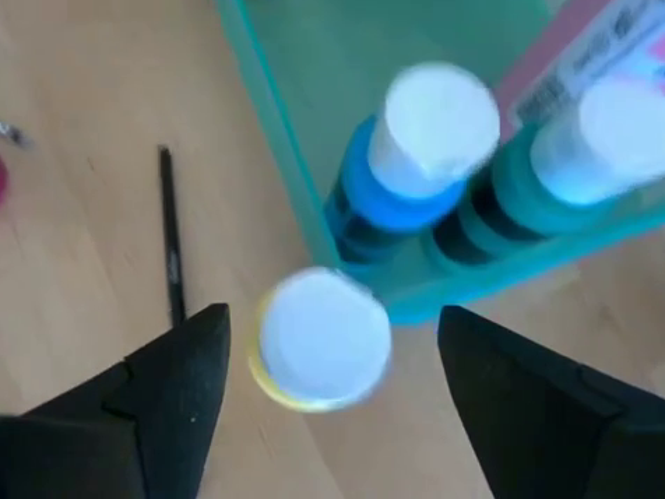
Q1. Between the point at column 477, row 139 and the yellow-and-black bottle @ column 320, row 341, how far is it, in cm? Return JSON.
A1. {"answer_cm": 5.7}

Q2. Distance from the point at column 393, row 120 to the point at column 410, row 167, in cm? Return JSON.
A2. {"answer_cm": 1.1}

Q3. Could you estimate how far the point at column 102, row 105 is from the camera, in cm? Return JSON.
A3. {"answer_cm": 19.7}

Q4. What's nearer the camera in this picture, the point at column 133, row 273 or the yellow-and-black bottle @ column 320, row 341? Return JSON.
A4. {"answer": "yellow-and-black bottle @ column 320, row 341"}

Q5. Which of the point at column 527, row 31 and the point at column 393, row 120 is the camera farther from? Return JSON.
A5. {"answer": "point at column 527, row 31"}

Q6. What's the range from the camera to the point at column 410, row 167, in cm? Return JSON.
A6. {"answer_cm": 10.6}

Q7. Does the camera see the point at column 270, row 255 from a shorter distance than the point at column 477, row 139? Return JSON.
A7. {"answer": false}

